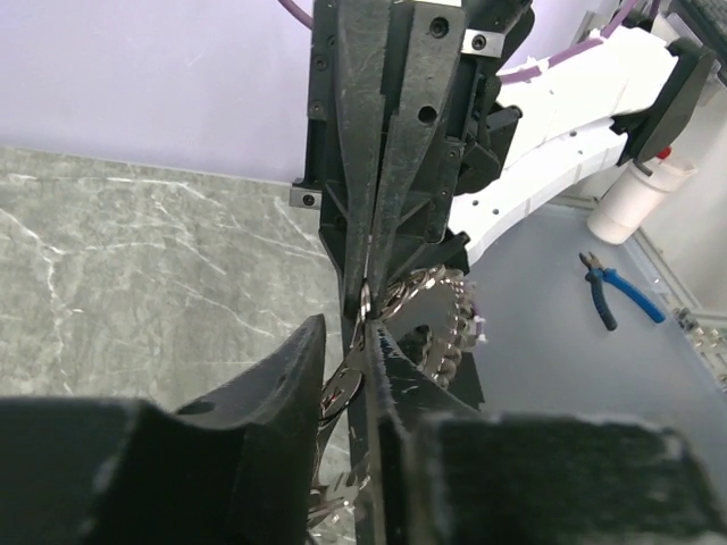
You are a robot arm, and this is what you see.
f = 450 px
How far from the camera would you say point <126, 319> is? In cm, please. About 46.2 cm.
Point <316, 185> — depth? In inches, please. About 8.5 in.
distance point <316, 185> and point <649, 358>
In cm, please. About 60.3 cm.
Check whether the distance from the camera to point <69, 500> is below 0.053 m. Yep.
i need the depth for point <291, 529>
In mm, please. About 80 mm.
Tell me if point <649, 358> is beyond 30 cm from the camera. Yep.
